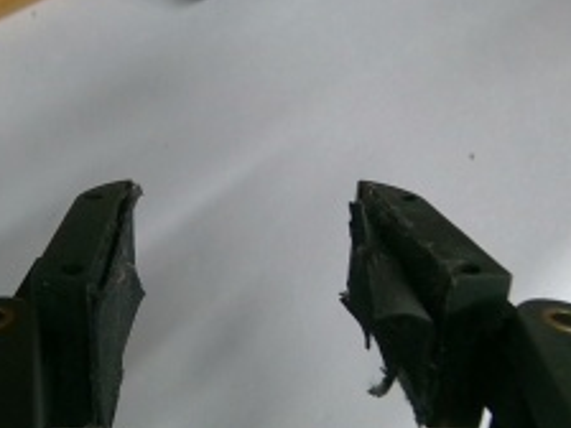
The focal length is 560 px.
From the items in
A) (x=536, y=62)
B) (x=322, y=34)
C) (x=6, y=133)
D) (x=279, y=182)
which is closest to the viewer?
(x=6, y=133)

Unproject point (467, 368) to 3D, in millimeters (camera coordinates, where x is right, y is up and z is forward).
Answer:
(24, -21, 80)

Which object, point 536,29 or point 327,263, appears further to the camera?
point 536,29

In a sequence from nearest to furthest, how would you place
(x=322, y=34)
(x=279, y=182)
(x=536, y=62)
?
(x=279, y=182), (x=322, y=34), (x=536, y=62)

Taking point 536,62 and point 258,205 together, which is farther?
point 536,62

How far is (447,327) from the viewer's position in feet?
0.255

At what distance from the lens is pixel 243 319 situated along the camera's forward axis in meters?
0.166

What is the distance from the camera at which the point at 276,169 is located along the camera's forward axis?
0.609 feet

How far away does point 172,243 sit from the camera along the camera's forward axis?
0.166 meters

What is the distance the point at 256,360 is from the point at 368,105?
0.100 meters

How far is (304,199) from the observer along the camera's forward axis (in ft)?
0.608

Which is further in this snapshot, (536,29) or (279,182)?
(536,29)

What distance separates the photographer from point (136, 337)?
0.507 feet

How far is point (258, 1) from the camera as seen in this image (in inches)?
8.08

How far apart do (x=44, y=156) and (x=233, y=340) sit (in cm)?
8.0

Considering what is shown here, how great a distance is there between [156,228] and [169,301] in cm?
2.3

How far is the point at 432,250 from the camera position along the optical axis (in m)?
0.082

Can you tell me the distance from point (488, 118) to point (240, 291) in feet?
0.390

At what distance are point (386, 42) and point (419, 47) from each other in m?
0.014

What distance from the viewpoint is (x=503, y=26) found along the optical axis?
239 millimetres

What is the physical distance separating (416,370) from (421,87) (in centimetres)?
15.5

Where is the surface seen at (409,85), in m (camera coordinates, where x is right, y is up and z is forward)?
(0.045, 0.048, 0.214)

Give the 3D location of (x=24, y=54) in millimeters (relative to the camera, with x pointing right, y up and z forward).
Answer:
(-85, 52, 169)
